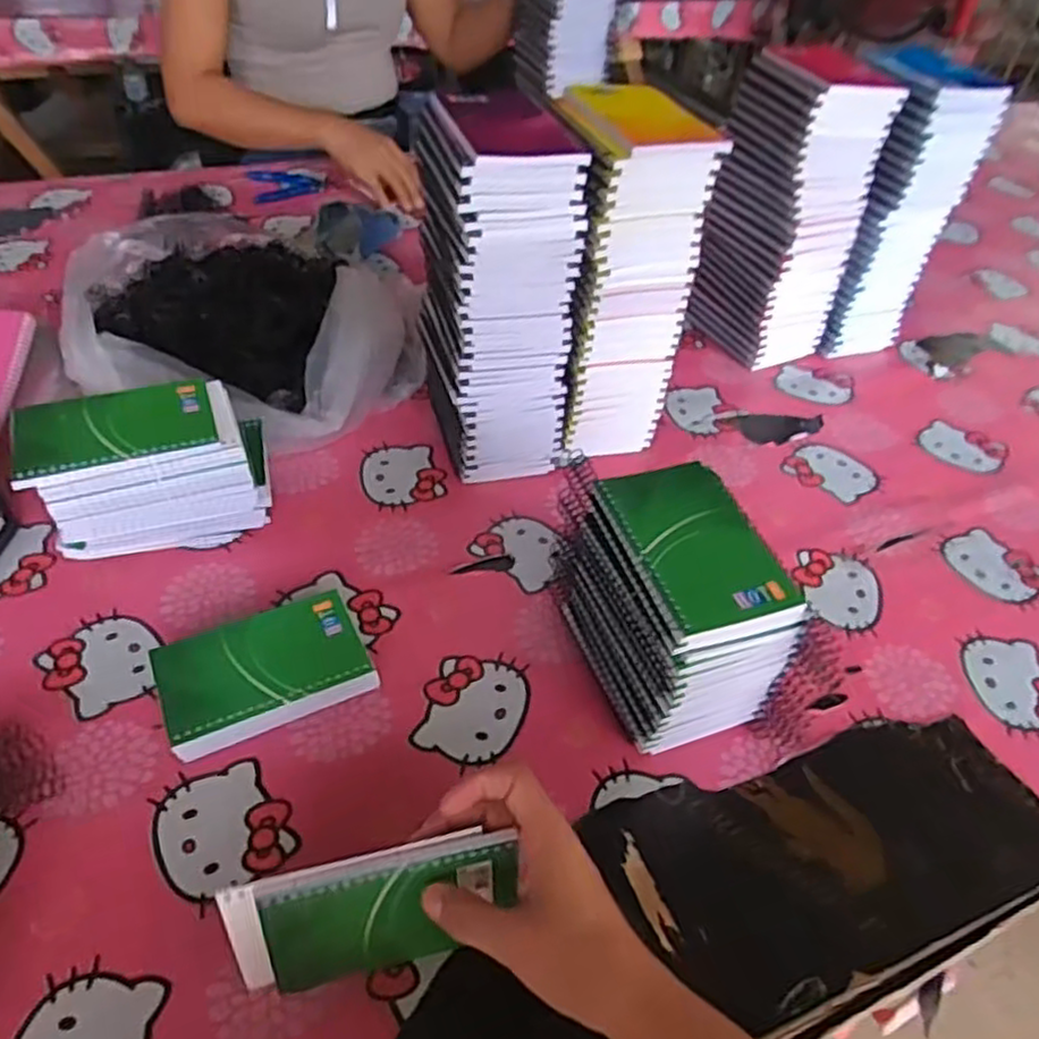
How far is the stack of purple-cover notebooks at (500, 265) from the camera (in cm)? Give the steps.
Endpoints: (500, 92), (515, 477)
Actual size ≈ 32.1 cm
Size in the image = √((515 - 500)² + (477 - 92)²) = 385 px
Focal length ≈ 780 px
Depth = focal length · actual size / size in the image = 780 · 32.1 / 385 = 65.0 cm
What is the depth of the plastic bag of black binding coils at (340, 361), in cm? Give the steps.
Endpoints: (63, 276), (419, 384)
Actual size ≈ 36.0 cm
Size in the image = √((419 - 63)² + (384 - 276)²) = 372 px
Depth = focal length · actual size / size in the image = 780 · 36.0 / 372 = 75.5 cm
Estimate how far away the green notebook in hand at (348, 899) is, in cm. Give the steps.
Endpoints: (232, 948), (517, 871)
Actual size ≈ 15.4 cm
Size in the image = √((517 - 232)² + (948 - 871)²) = 295 px
Depth = focal length · actual size / size in the image = 780 · 15.4 / 295 = 40.7 cm
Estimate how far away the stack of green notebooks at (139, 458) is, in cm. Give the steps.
Endpoints: (13, 490), (266, 453)
Actual size ≈ 19.1 cm
Size in the image = √((266 - 13)² + (490 - 453)²) = 256 px
Depth = focal length · actual size / size in the image = 780 · 19.1 / 256 = 58.2 cm
